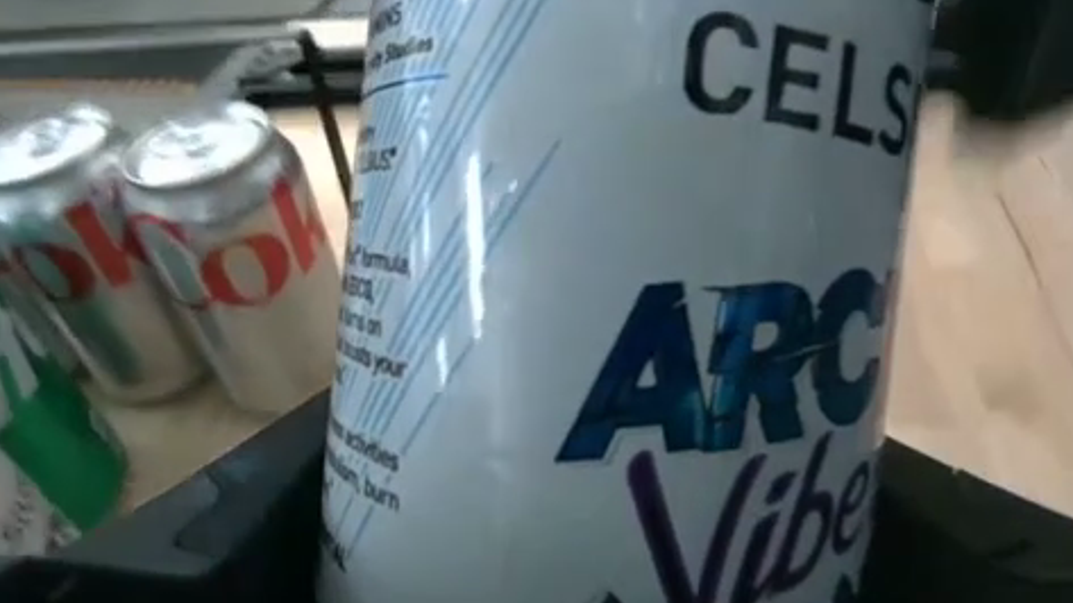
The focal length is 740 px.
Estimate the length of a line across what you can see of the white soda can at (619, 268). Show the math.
True size ≈ 5.1 cm
Edge pixels: (351, 241), (895, 296)
Size in pixels = sqrt((895 - 351)^2 + (296 - 241)^2) = 547 px
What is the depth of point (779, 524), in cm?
6.2
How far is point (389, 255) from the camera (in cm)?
6.7
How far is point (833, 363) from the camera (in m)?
0.06
